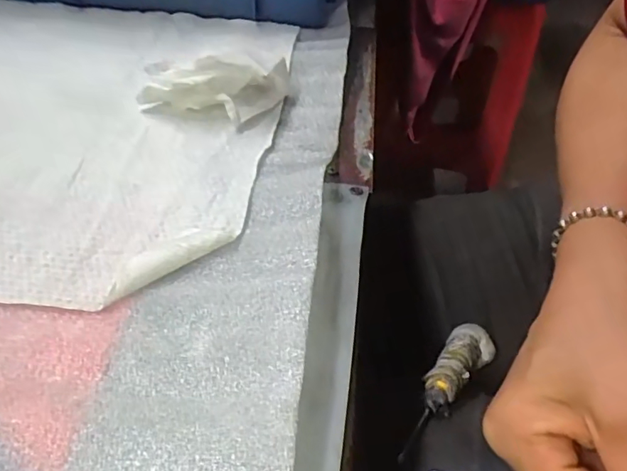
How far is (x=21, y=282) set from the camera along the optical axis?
232mm

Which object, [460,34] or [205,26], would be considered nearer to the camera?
[205,26]

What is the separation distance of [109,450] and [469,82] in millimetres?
962

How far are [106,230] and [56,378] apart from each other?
0.080 metres

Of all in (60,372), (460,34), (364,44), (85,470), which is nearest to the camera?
(85,470)

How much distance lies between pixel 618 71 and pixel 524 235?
0.406 feet

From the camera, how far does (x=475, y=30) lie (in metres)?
0.899

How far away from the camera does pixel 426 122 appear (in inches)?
39.49

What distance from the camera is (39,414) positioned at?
0.189 metres

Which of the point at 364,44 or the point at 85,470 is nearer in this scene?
the point at 85,470

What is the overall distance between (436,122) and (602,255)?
83.2cm

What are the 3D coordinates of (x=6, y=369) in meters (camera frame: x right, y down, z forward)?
(-0.121, 0.053, 0.204)

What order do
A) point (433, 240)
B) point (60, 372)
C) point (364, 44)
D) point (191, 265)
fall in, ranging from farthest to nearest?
1. point (364, 44)
2. point (433, 240)
3. point (191, 265)
4. point (60, 372)

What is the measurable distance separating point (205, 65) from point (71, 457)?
8.78 inches

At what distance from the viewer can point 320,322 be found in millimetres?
225

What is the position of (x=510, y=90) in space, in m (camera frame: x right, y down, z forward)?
(0.415, -0.306, 1.092)

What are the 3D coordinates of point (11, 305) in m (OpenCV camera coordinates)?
(-0.130, 0.030, 0.223)

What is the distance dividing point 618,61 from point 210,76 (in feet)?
0.786

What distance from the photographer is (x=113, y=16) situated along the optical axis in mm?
425

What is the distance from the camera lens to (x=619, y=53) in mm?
304

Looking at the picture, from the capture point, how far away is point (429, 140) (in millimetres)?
1052

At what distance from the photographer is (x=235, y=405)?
180 mm

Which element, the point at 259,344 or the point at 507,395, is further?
the point at 507,395
